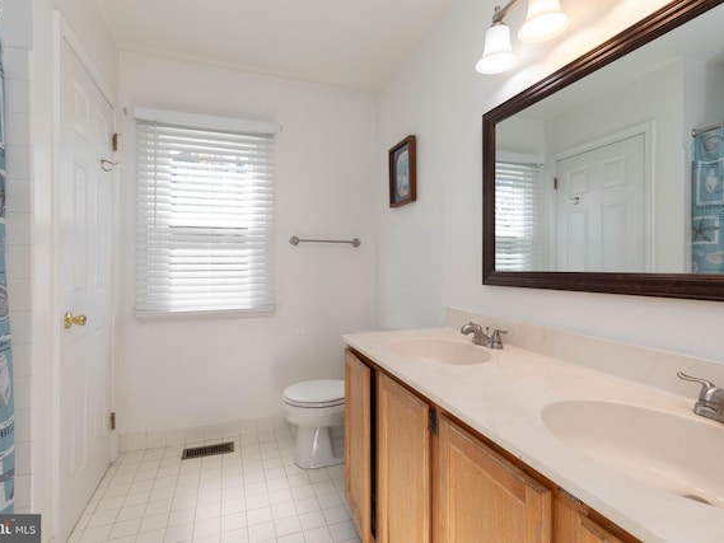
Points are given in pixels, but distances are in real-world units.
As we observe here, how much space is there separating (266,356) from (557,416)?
199 centimetres

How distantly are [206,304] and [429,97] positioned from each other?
186 cm

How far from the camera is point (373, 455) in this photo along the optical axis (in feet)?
4.42

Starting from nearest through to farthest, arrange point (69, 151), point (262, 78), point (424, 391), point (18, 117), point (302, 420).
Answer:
point (424, 391), point (18, 117), point (69, 151), point (302, 420), point (262, 78)

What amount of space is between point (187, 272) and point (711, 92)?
95.7 inches

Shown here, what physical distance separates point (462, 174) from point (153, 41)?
1.95m

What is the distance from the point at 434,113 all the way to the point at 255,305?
1636 millimetres

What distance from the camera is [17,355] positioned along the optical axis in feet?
3.69

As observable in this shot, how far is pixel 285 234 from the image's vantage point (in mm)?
2462

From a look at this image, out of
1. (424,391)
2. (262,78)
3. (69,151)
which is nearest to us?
(424,391)

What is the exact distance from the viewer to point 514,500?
2.16ft

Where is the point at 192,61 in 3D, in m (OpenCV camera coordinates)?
(-1.08, -1.34, 2.24)

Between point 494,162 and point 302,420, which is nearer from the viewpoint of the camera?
point 494,162

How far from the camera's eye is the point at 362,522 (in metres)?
1.40

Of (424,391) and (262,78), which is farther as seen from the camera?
(262,78)

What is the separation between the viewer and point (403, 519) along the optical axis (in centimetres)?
108

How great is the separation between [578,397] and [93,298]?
2065 mm

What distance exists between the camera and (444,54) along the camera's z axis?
1838 mm

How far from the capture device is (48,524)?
1275mm

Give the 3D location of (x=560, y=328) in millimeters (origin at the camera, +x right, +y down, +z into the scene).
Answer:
(683, 197, 1217)

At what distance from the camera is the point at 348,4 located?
1.77 metres

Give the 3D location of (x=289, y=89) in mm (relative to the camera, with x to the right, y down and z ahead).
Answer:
(-509, -1277, 2470)
